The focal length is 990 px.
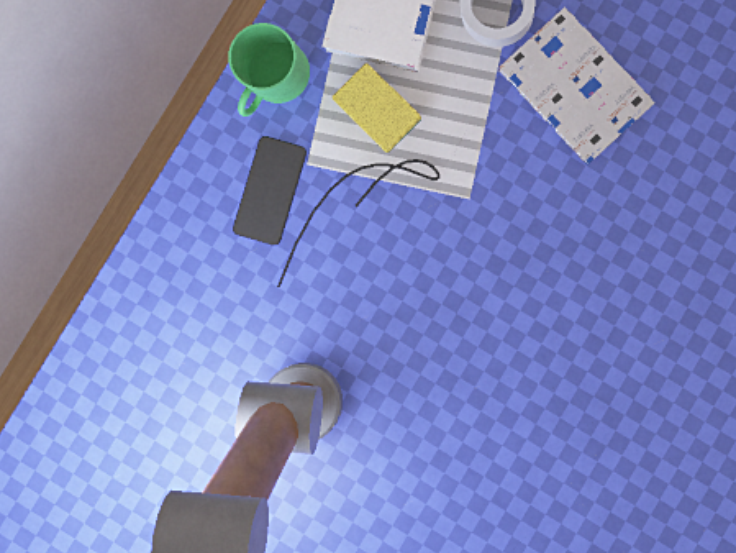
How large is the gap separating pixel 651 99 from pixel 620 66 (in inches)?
2.53

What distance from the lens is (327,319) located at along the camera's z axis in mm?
1443

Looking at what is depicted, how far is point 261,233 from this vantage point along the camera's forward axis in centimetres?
144.7

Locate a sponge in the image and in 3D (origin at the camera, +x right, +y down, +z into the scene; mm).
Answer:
[377,107], at (14, -240, 1404)

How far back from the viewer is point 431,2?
1391mm

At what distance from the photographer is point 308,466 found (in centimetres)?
144.7

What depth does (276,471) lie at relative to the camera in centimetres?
113.7

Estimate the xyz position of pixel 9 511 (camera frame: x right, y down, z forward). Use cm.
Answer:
(-50.9, 33.2, 150.2)

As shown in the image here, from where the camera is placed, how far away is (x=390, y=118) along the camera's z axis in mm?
1401

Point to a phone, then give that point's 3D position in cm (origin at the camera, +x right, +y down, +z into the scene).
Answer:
(269,191), at (-14.1, -12.3, 144.5)

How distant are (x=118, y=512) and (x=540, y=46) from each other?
35.23 inches

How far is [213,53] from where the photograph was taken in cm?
225.8

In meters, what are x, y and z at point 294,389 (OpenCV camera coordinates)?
(-0.091, 0.140, 1.268)

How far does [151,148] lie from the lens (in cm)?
227.6
